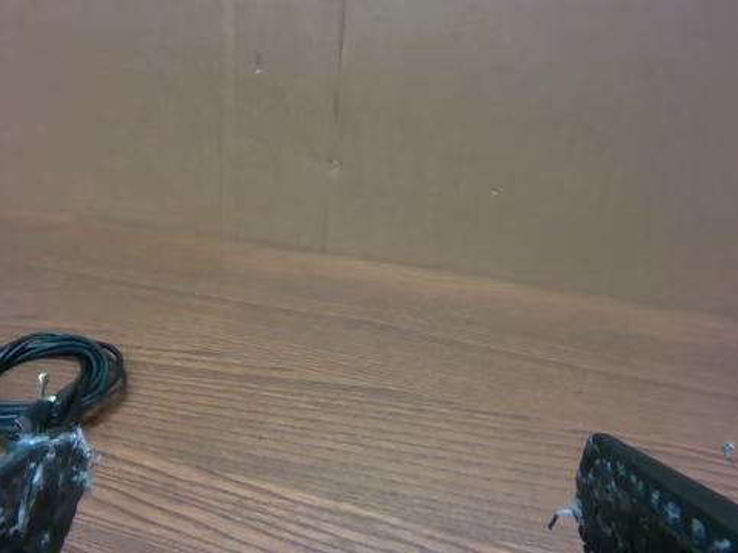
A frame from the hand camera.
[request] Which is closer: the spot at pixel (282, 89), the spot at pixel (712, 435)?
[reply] The spot at pixel (712, 435).
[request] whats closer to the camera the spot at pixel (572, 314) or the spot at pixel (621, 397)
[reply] The spot at pixel (621, 397).
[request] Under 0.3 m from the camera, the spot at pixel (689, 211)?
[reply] No.
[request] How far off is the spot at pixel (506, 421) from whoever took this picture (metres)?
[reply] 0.392 m.
